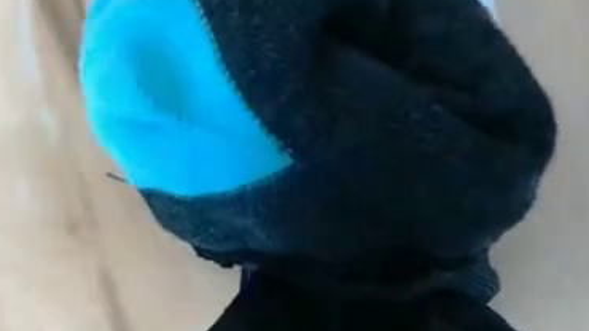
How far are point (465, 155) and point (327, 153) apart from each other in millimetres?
18

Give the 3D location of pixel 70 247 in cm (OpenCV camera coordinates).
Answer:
(-4.8, 1.8, 10.7)

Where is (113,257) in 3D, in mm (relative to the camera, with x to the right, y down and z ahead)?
(-39, 20, 108)

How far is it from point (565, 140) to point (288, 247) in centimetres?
6.9

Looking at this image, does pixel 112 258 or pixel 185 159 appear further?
pixel 112 258

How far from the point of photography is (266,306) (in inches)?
2.98

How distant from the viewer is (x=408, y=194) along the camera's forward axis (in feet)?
0.219

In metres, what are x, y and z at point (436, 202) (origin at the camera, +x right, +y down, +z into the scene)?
(0.018, 0.005, 0.067)

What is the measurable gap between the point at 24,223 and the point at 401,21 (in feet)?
0.280

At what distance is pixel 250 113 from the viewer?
0.210 ft

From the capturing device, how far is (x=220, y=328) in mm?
69

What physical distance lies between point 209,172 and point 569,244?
0.084 m

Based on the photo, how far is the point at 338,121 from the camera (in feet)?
0.211

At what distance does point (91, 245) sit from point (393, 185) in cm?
7.1

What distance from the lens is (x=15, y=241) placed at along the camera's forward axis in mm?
106

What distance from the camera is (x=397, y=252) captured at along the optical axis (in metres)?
0.071

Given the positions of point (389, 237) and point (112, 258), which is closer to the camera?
point (389, 237)

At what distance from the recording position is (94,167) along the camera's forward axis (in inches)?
4.09

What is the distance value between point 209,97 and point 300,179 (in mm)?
15

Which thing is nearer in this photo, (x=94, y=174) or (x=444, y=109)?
(x=444, y=109)

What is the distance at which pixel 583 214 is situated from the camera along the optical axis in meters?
0.112
